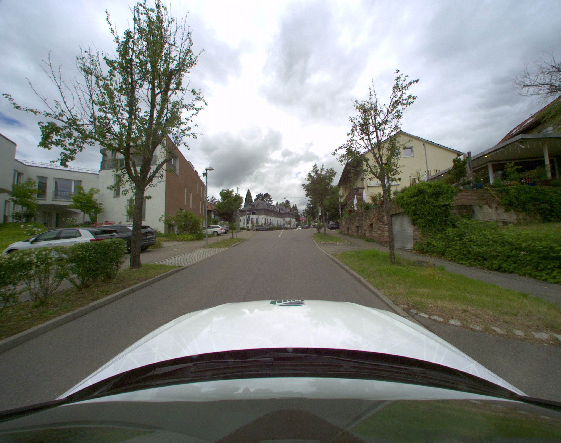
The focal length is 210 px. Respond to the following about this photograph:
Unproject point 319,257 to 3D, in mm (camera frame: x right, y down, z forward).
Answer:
(1536, 1579, 9050)

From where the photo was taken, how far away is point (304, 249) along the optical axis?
1158cm

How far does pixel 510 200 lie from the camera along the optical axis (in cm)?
944

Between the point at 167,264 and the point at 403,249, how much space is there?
10879 millimetres

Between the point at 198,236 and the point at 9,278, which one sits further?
the point at 198,236

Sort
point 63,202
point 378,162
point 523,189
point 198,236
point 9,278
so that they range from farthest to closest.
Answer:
point 63,202
point 198,236
point 523,189
point 378,162
point 9,278

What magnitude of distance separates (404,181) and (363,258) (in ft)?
68.0

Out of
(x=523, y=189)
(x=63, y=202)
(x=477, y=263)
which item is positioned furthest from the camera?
(x=63, y=202)

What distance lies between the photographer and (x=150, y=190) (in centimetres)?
2238

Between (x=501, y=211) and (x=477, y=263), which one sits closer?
(x=477, y=263)

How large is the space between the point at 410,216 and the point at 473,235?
9.96ft

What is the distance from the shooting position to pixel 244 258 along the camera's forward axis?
30.1ft

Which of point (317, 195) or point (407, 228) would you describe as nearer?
point (407, 228)

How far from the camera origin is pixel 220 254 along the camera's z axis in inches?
424

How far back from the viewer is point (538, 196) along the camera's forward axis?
9478 millimetres

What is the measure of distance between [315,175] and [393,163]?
12.1 meters

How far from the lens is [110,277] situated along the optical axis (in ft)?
18.6

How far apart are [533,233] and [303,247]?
918 cm

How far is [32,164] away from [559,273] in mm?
39712

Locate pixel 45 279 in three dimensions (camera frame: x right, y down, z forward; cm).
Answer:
(-464, 113, 408)

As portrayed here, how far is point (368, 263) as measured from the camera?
633cm

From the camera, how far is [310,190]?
17036 millimetres

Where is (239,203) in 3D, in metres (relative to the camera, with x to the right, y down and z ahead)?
(-3.93, -1.46, 18.18)
